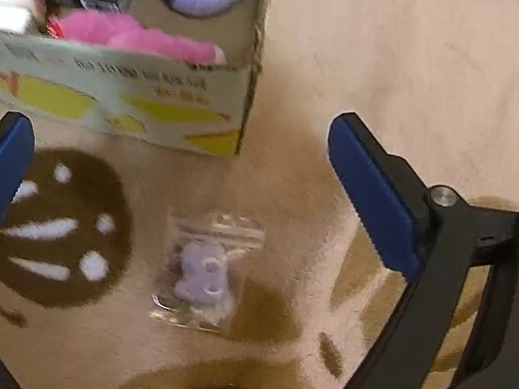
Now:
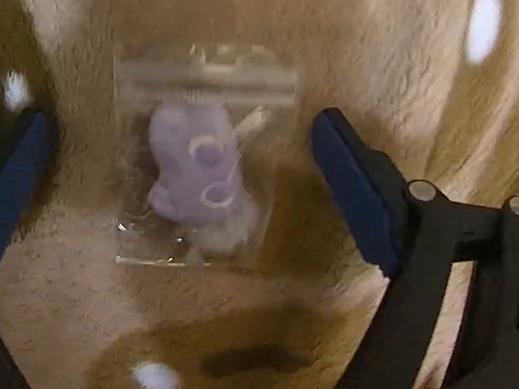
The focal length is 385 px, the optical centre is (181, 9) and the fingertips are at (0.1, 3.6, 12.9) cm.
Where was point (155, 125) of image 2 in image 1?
[184, 250]
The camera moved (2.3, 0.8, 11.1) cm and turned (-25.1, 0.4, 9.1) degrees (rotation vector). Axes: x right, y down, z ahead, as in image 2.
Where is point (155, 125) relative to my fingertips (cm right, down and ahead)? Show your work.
In image 1: (184, 250)
Lens distortion: too large to triangulate
Estimated depth ~ 10.7 cm
Right of the camera = (x - centre x) * depth / focal length = (155 - 181) * 10.7 / 385 = -0.7 cm
Down from the camera = (y - centre y) * depth / focal length = (125 - 9) * 10.7 / 385 = 3.2 cm
From the fingertips = (right, down, depth) - fingertips = (-0.7, 3.2, 10.7) - (0.1, 3.6, 12.9) = (-0.8, -0.4, -2.2) cm
Would closing now pinch that exact spot? yes
